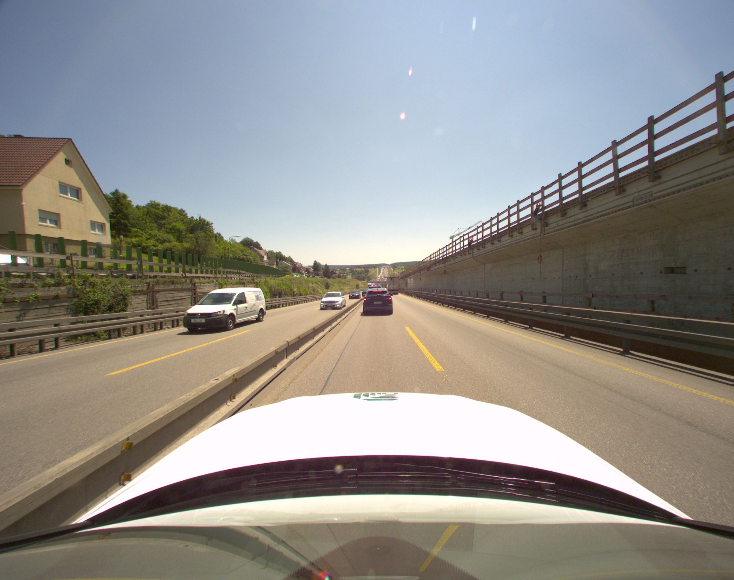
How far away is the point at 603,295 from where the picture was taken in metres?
9.34

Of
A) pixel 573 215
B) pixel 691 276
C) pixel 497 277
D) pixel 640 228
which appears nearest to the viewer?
pixel 691 276

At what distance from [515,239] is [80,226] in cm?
3601

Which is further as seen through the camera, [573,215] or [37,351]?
[573,215]

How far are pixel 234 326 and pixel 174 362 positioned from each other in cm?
579

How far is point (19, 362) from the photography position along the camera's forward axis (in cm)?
666

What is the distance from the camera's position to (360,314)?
16927 mm

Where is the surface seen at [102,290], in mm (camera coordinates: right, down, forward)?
(-10421, 78, 10603)

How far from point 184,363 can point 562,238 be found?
15.0 m

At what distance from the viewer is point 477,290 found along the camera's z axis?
70.6 ft

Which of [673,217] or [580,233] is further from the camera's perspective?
[580,233]

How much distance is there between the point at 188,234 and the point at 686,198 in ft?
272

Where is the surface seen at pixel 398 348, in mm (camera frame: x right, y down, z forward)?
(679, 1510, 6952)

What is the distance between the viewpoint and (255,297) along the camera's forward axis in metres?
14.2

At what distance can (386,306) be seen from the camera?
51.7 ft

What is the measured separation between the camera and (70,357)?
7.08 metres

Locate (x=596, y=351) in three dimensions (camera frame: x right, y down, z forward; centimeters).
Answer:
(515, 143, 629)

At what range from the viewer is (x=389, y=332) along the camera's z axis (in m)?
9.57

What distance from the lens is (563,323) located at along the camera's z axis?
26.8 feet

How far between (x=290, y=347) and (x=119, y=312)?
9.74 metres

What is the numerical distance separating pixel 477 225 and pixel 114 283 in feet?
72.2

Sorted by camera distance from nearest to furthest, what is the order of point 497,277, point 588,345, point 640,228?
point 588,345 → point 640,228 → point 497,277
